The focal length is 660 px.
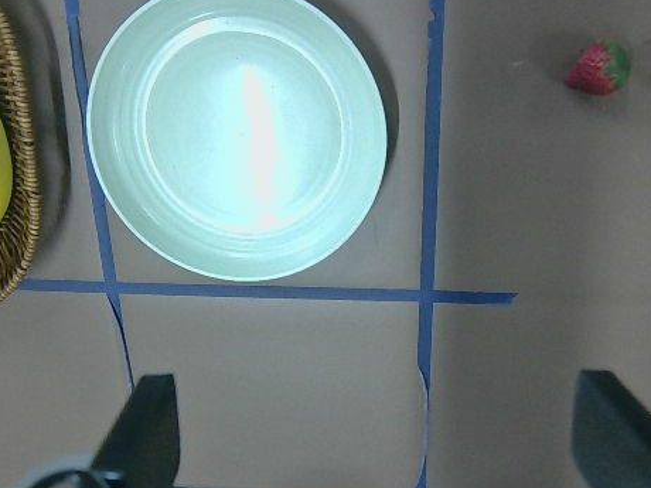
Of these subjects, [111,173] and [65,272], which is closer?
[111,173]

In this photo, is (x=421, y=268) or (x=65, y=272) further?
(x=65, y=272)

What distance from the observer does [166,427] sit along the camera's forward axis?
13.5 cm

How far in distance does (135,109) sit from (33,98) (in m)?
0.080

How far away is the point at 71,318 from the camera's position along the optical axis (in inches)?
20.70

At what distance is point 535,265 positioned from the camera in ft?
1.514

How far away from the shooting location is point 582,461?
142 mm

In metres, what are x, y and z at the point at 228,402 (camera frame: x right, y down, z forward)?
(-0.078, 0.128, 0.538)

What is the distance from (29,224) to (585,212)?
0.378 meters

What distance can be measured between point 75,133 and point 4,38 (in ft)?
0.265

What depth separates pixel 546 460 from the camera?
0.523m

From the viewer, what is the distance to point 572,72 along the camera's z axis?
1.311 ft

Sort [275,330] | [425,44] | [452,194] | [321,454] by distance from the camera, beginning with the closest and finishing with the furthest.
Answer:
[425,44] < [452,194] < [275,330] < [321,454]

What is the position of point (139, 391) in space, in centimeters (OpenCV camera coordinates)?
(-3.7, 2.9, 13.3)

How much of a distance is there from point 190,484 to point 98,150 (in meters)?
0.303

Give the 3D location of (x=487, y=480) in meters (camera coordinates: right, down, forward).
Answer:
(0.130, 0.190, 0.536)

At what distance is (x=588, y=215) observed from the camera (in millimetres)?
443

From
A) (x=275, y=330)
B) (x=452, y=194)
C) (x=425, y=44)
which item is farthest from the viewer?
(x=275, y=330)

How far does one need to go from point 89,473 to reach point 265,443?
460 mm

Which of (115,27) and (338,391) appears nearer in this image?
(115,27)

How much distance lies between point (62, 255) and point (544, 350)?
14.43 inches

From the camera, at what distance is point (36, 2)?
43.3 cm

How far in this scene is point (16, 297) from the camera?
52.5 cm
